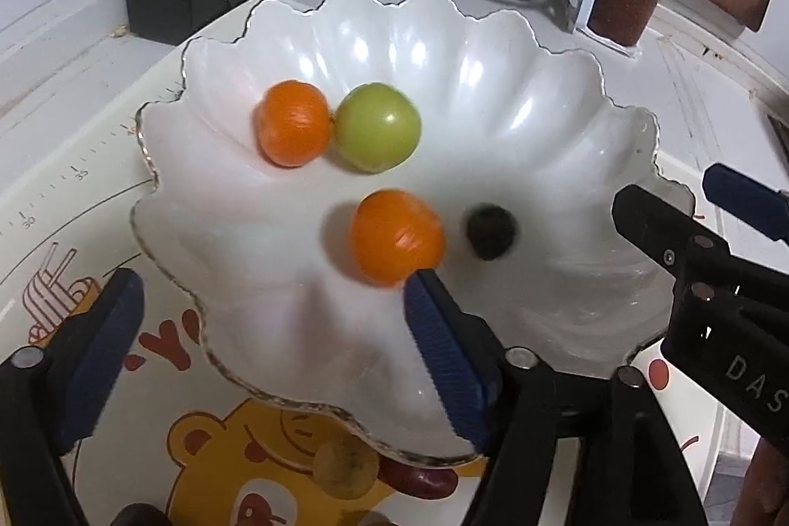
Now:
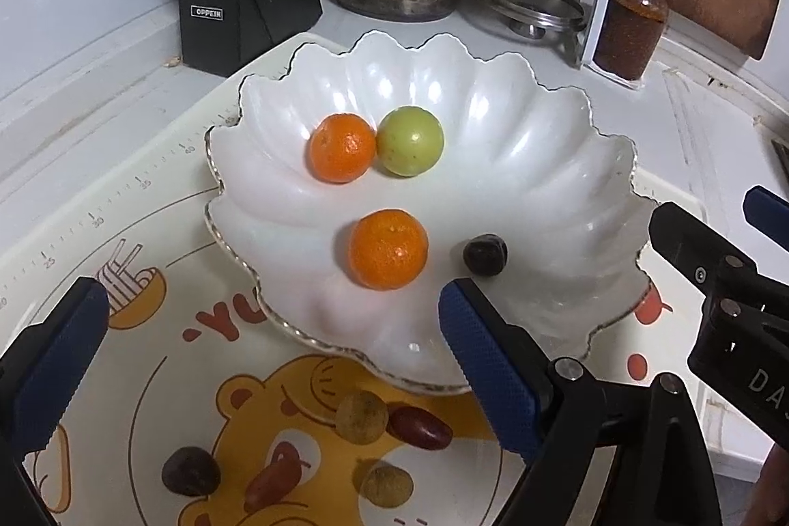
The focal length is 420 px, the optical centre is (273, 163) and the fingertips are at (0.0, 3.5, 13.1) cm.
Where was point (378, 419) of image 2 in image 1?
[367, 473]
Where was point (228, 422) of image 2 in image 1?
[183, 471]
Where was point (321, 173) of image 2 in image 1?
[278, 159]
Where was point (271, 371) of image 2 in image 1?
[232, 407]
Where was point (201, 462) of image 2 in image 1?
[152, 524]
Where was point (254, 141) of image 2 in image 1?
[201, 118]
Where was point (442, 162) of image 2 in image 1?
[426, 144]
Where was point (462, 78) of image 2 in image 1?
[451, 39]
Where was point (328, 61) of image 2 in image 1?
[291, 19]
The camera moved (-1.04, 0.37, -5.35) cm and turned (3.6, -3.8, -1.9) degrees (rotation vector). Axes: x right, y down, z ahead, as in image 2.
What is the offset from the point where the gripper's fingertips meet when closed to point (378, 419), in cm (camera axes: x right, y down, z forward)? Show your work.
Same point in image 1: (367, 473)
Lens distortion: too large to triangulate
Depth by eye ≈ 16.6 cm
Right of the camera ≈ 4.9 cm
Down from the camera ≈ 11.9 cm
From the fingertips = (right, down, depth) - fingertips = (4.9, 11.9, 16.6) - (0.0, 3.5, 13.1) = (4.9, 8.4, 3.5) cm
If I closed now, would that point be between the fingertips? no
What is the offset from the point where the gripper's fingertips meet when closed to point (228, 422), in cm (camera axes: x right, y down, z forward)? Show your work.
Same point in image 1: (183, 471)
Lens distortion: too large to triangulate
Depth by eye ≈ 18.8 cm
Right of the camera ≈ -2.4 cm
Down from the camera ≈ 13.4 cm
From the fingertips = (right, down, depth) - fingertips = (-2.4, 13.4, 18.8) - (0.0, 3.5, 13.1) = (-2.4, 9.9, 5.7) cm
If I closed now, would that point be between the fingertips? no
